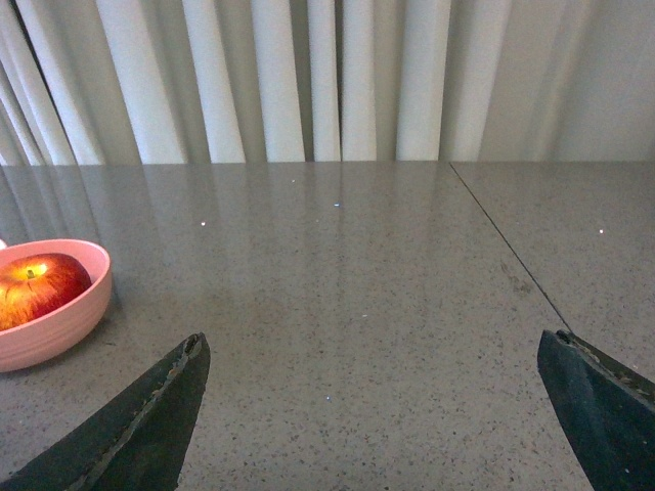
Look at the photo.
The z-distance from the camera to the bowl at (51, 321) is 29 centimetres.
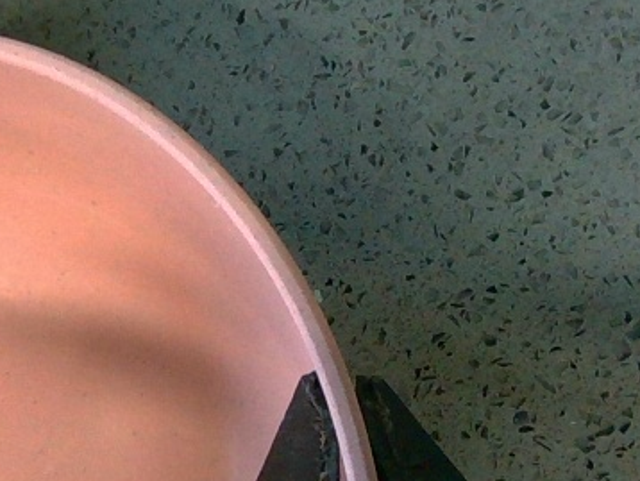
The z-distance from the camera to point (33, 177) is 11 centimetres.
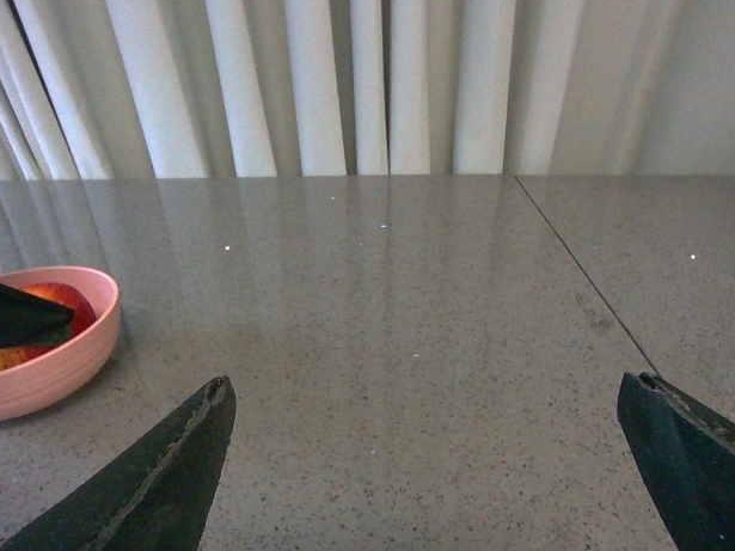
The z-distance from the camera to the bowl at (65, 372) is 30 centimetres.
